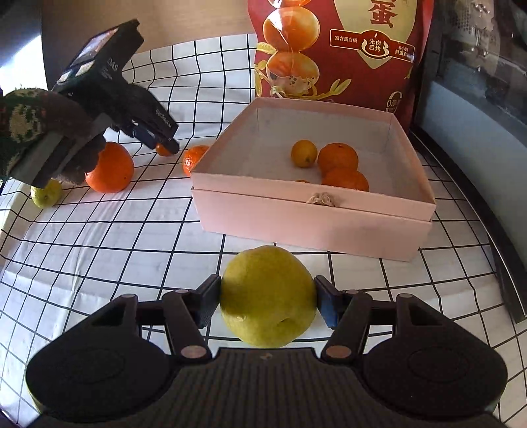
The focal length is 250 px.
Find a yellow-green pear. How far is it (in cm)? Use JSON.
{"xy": [268, 296], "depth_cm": 10.9}
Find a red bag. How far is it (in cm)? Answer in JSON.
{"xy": [333, 49], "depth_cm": 25.5}
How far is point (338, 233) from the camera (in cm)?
19.2
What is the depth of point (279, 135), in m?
0.333
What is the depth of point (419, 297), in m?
0.171
